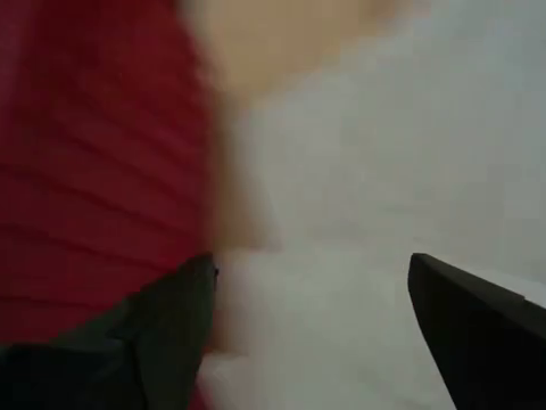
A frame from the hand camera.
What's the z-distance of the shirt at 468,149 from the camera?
11.7 in
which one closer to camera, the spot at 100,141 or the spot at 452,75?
the spot at 100,141
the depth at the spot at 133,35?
11.7 in
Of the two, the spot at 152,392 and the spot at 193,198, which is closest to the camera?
the spot at 152,392
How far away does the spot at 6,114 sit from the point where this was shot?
7.4 in
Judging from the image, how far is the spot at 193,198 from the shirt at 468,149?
9.5 in
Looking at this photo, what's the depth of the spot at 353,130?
13.8 in
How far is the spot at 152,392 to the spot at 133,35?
11.7 in
